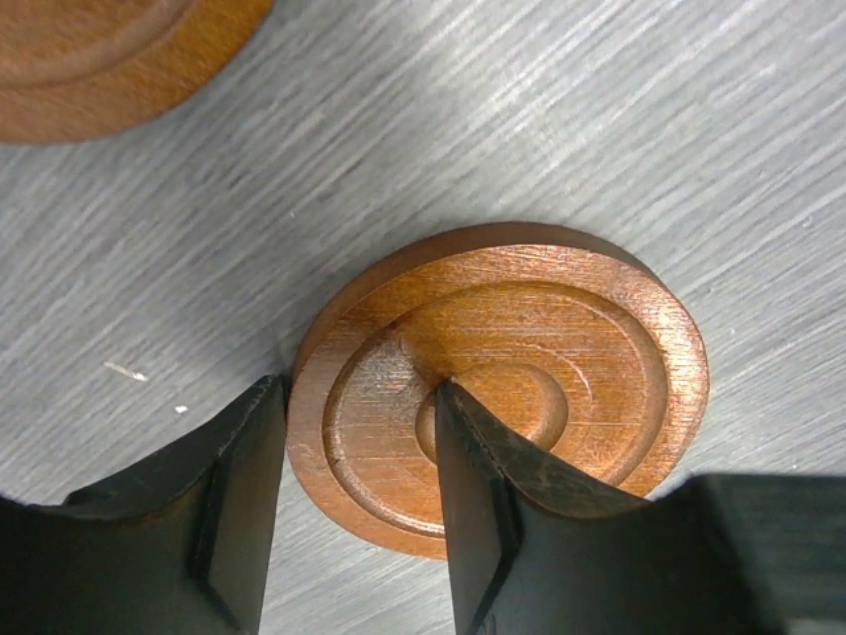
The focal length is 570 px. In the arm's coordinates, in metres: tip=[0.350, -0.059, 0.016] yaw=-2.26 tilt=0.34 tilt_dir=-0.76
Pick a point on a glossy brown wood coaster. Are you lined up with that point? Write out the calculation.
Glossy brown wood coaster: pixel (513, 307)
Spot straight below the gripper: (357, 389)
Offset right in the image ≈ 0.037 m
Offset up in the image ≈ 0.026 m
Image right, in the arm's axes = (cos(yaw), sin(yaw)) = (cos(-2.26), sin(-2.26)) = (-0.636, -0.772)
Image up, in the arm's axes = (-sin(yaw), cos(yaw)) = (0.772, -0.636)
Move = offset right × image right + offset up × image up = 0.037 × (-0.636, -0.772) + 0.026 × (0.772, -0.636) = (-0.003, -0.045) m
Target = tip + move = (0.350, -0.059) + (-0.003, -0.045) = (0.347, -0.104) m
Distance to move = √((-0.003)² + (-0.045)²) = 0.045 m
Lined up (within 0.02 m)? 0.045 ≥ 0.02, so no
